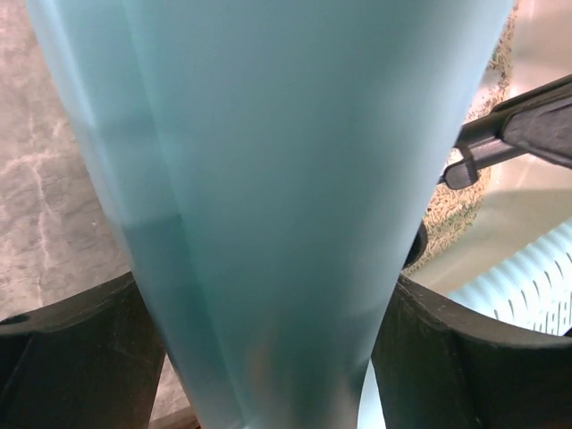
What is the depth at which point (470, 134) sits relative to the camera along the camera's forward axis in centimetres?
16.2

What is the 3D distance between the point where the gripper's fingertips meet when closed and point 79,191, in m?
0.090

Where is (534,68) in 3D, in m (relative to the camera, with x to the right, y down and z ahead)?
(0.203, -0.121, 0.281)

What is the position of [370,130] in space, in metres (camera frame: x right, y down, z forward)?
(0.017, -0.017, 0.068)

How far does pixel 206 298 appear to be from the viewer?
0.083 meters

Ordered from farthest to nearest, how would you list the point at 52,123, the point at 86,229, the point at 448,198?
the point at 448,198 > the point at 86,229 > the point at 52,123

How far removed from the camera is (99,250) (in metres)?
0.168

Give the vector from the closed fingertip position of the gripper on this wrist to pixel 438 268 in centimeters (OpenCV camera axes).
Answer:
(14.2, 2.8, 15.9)

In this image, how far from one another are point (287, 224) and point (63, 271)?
0.139 m

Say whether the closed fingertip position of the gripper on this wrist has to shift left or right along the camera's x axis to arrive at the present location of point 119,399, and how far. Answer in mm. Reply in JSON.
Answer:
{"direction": "left", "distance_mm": 39}

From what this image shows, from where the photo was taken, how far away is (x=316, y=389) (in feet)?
0.325

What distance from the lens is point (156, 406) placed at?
21.7 centimetres

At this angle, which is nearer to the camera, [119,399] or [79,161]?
[119,399]

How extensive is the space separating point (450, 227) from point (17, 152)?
0.303m

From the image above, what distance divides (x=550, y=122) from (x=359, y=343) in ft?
0.411

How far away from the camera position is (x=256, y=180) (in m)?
0.069

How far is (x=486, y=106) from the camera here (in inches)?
10.90

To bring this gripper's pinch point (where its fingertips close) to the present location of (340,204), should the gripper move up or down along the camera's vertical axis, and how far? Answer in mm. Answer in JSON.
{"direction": "up", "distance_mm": 20}

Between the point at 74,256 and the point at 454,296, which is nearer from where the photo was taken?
the point at 74,256

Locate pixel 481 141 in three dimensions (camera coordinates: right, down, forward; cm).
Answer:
(9.1, -3.5, 16.0)

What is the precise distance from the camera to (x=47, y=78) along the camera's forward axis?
0.445 ft

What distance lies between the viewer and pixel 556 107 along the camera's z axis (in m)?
0.141

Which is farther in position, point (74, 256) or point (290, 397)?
point (74, 256)

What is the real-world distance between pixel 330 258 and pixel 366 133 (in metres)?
0.029

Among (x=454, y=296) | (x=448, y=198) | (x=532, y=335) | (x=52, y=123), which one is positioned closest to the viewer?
(x=532, y=335)

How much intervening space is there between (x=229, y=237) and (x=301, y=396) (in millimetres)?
56
